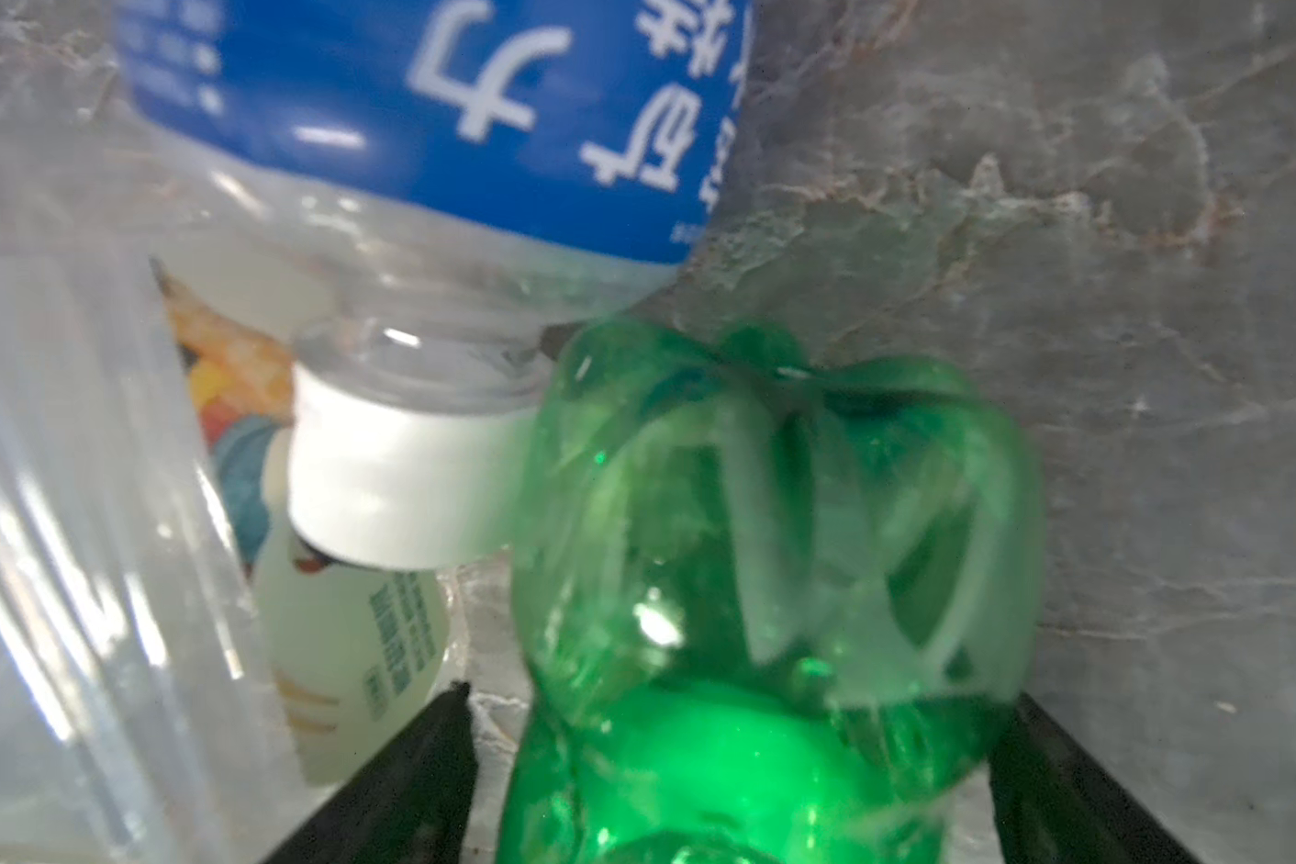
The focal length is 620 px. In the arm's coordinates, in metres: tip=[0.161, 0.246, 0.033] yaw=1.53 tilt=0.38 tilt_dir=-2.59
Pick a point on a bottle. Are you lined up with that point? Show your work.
Bottle: pixel (436, 41)
Spot straight below the gripper: (750, 634)
Gap right in the image ≈ -0.014 m
Gap up in the image ≈ 0.081 m
Image right, in the arm's axes = (cos(yaw), sin(yaw)) = (cos(1.53), sin(1.53)) = (0.041, 0.999)
Image up, in the arm's axes = (-sin(yaw), cos(yaw)) = (-0.999, 0.041)
Move = gap right · image right + gap up · image up = -0.014 · (0.041, 0.999) + 0.081 · (-0.999, 0.041) = (-0.081, -0.011) m
New position = tip + move = (0.161, 0.246) + (-0.081, -0.011) = (0.080, 0.235) m
Distance to move = √((-0.081)² + (-0.011)²) = 0.082 m
Lined up (within 0.02 m)? 0.082 ≥ 0.02, so no
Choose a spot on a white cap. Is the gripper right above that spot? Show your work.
White cap: pixel (399, 481)
Spot straight below the gripper: (750, 634)
Gap right in the image ≈ -0.034 m
Gap up in the image ≈ 0.042 m
Image right, in the arm's axes = (cos(yaw), sin(yaw)) = (cos(1.53), sin(1.53)) = (0.041, 0.999)
Image up, in the arm's axes = (-sin(yaw), cos(yaw)) = (-0.999, 0.041)
Move = gap right · image right + gap up · image up = -0.034 · (0.041, 0.999) + 0.042 · (-0.999, 0.041) = (-0.043, -0.032) m
New position = tip + move = (0.161, 0.246) + (-0.043, -0.032) = (0.118, 0.214) m
Distance to move = √((-0.043)² + (-0.032)²) = 0.054 m
Lined up (within 0.02 m)? 0.054 ≥ 0.02, so no
